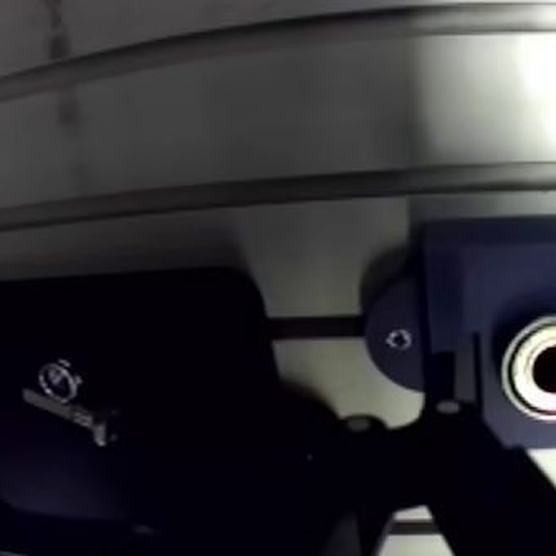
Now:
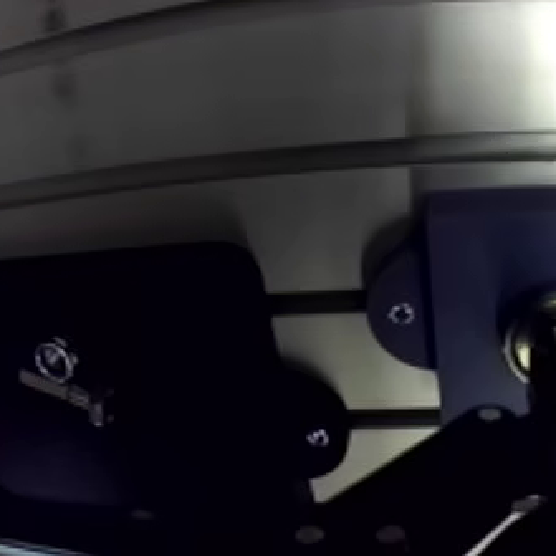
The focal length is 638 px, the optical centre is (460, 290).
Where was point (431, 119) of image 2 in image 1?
[426, 151]
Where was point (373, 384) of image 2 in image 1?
[371, 407]
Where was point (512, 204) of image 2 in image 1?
[506, 235]
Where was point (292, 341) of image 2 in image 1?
[291, 365]
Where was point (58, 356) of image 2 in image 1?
[62, 376]
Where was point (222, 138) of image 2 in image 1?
[223, 166]
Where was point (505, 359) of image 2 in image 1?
[501, 383]
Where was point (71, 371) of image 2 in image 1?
[75, 391]
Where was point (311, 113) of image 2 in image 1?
[311, 143]
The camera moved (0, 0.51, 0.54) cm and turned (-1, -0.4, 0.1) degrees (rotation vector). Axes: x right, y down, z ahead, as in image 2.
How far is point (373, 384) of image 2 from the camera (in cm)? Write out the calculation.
In image 1: (371, 407)
Lens distortion: small
With the camera's turn undone = (371, 407) rotated by (1, 0.4, -0.1) degrees = (376, 396)
Shift in y = 396 - 384 = 12 px
Pixels from centre = 396 - 290 = 106 px
Depth = (focal length * move down - pixels from centre * move ahead) / shift = (638 * 0.51 - 106 * 0.54) / 12 = (325.38 - 57.24) / 12 = 268.14 / 12 = 22.3 cm
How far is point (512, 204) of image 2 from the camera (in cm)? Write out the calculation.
In image 1: (506, 235)
Lens distortion: small
With the camera's turn undone = (506, 235) rotated by (1, 0.4, -0.1) degrees = (510, 224)
Shift in y = 224 - 204 = 20 px
Pixels from centre = 224 - 290 = -66 px
Depth = (focal length * move down - pixels from centre * move ahead) / shift = (638 * 0.51 - (-66) * 0.54) / 20 = (325.38 - (-35.64)) / 20 = 361.02 / 20 = 18.1 cm
